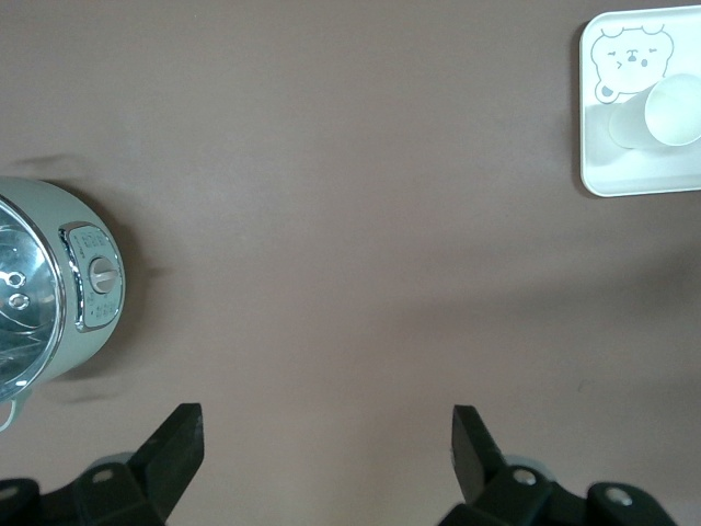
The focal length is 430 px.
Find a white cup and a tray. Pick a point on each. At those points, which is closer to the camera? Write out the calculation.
White cup: pixel (663, 115), depth: about 47.3 cm
Tray: pixel (655, 41), depth: about 52.4 cm
Compare the depths: 47.3 < 52.4
Answer: white cup
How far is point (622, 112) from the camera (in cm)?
50.3
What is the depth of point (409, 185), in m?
0.54
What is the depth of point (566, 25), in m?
0.52
